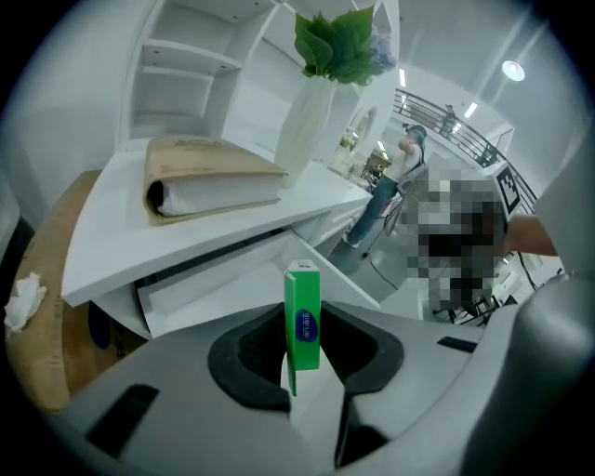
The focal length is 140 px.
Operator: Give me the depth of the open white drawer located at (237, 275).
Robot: 28.7 centimeters
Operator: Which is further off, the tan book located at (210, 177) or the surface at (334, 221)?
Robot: the surface at (334, 221)
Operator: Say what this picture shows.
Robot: A gripper holds a small green box in front of an open white drawer, with a thick tan book and a vase of leaves and flowers on the surface above.
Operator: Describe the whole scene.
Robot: A gripper is holding a green box near an open drawer in a white piece of furniture, which has a tan book and a white vase with green leaves on top. White shelves stand behind it, and cardboard is visible on the left. In the bright room beyond, a person is standing near a curved railing, and part of the view on the right is pixelated.
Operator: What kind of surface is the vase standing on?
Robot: The vase is standing on a white desk or cabinet top.
